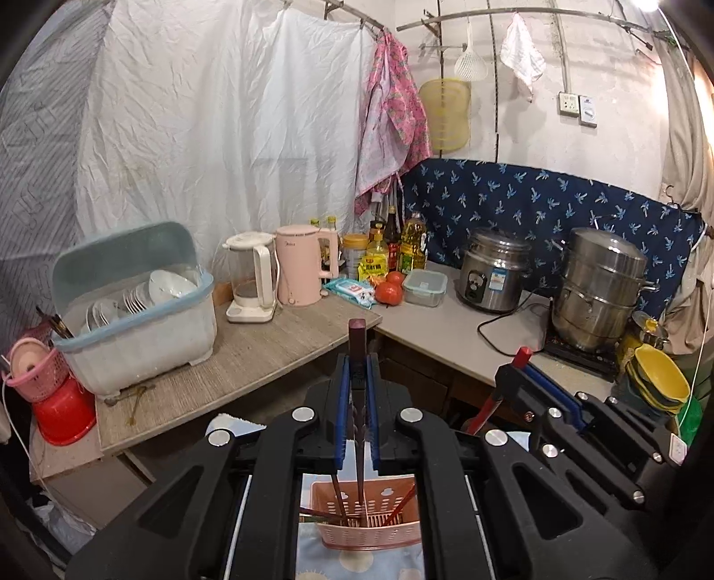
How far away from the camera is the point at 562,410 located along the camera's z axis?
92 mm

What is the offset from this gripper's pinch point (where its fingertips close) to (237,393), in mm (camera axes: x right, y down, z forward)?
(-248, 179, 369)

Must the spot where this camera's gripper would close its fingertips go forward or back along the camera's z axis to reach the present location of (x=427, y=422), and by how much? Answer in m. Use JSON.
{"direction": "back", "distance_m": 0.057}

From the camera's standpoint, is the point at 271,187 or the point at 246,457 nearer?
the point at 246,457

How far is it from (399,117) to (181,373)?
121.2 centimetres

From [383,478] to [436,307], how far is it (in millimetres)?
712

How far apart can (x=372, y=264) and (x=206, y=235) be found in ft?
1.92

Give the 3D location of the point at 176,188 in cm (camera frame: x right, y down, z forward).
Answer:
(-49.3, -27.6, 59.5)

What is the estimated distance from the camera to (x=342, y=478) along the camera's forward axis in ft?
0.91

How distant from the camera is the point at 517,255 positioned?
2.591ft

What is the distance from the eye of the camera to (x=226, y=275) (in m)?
0.83

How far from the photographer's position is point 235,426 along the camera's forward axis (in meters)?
0.45

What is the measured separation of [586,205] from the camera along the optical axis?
0.73 m

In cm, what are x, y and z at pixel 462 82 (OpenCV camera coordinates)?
(50.0, -99.1, 96.5)

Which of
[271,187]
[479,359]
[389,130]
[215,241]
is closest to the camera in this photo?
[479,359]

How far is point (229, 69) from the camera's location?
1.759 feet

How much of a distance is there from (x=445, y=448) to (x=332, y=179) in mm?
1088

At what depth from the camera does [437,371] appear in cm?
85.2

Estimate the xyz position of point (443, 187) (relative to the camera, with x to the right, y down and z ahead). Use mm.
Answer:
(391, -469, 1155)

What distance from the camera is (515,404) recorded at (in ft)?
0.37

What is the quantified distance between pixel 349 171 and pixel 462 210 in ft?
1.73

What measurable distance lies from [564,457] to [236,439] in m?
0.11

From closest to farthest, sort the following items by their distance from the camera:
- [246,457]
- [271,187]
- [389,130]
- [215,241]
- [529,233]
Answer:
[246,457] < [215,241] < [271,187] < [529,233] < [389,130]

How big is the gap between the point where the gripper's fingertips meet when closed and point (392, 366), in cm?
90.2

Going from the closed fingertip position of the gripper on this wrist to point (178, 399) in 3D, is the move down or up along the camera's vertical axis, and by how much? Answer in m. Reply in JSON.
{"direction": "down", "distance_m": 0.191}

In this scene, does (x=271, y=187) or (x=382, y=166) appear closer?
(x=271, y=187)

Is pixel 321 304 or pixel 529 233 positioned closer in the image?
pixel 321 304
